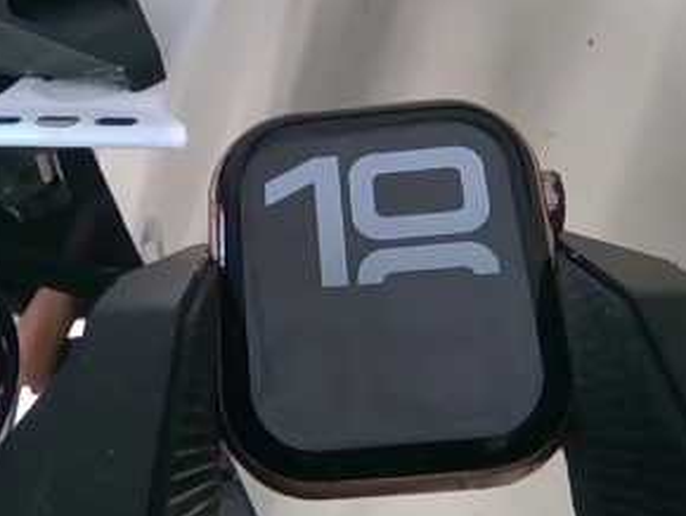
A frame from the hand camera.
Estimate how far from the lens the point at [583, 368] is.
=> 88 mm
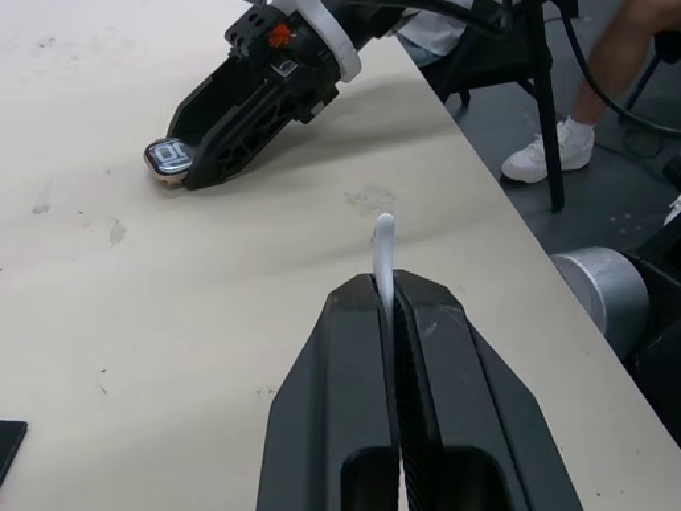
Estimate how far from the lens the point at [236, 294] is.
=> 247 mm
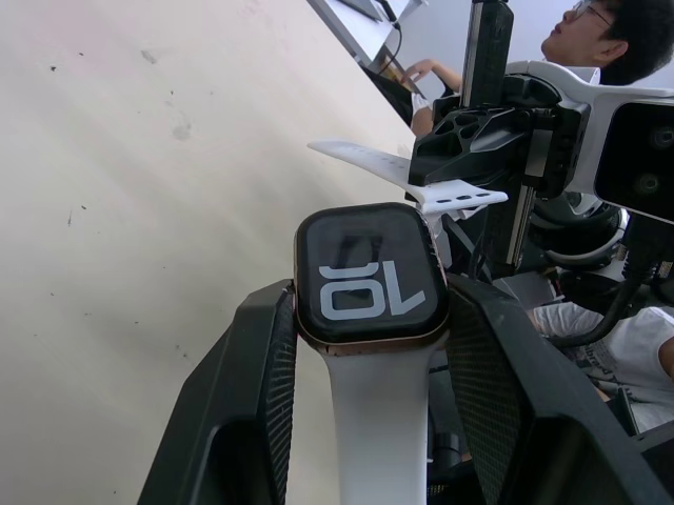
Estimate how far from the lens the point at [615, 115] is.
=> 148 mm
